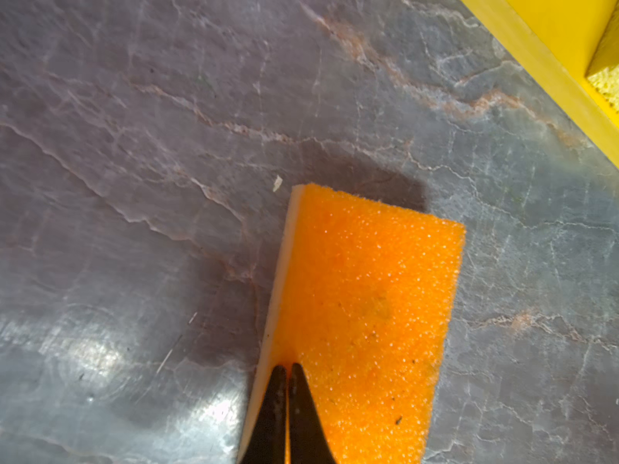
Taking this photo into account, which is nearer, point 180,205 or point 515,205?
point 180,205

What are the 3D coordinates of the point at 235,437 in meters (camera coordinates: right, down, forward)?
(-0.031, 0.079, 0.105)

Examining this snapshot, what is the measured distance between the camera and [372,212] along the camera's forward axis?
0.095m

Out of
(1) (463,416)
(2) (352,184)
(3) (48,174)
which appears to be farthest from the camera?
(1) (463,416)

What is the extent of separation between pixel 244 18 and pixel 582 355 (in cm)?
25.6

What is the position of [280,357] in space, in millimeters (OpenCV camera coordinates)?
(-10, 40, 88)

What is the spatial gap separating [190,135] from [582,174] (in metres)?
0.216

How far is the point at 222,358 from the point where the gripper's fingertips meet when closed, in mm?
28

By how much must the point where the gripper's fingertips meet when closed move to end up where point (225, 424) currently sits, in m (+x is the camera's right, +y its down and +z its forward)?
(-0.026, 0.023, 0.008)

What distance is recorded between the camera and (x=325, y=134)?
111 mm

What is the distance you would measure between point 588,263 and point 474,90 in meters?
0.127

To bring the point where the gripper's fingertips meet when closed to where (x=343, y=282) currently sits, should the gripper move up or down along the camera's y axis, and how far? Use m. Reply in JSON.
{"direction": "up", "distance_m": 0.033}

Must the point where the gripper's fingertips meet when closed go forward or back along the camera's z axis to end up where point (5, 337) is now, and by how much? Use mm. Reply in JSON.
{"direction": "back", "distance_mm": 17}

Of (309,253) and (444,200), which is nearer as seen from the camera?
(309,253)

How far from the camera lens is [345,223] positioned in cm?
9.2

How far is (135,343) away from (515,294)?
0.188 meters

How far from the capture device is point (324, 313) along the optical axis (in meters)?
0.091

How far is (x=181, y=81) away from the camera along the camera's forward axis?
0.091 meters

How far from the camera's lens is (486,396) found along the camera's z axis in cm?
15.2

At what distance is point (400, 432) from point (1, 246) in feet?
0.501

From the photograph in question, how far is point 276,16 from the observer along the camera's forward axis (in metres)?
0.101

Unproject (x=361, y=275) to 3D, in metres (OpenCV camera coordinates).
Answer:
(0.018, 0.014, 0.095)

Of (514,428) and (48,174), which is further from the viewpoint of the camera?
(514,428)

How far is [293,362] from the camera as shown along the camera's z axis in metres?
0.088

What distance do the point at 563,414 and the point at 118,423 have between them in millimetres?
244

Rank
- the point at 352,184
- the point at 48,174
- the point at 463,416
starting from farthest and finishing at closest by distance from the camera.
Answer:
the point at 463,416
the point at 352,184
the point at 48,174

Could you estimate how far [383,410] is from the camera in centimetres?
10.0
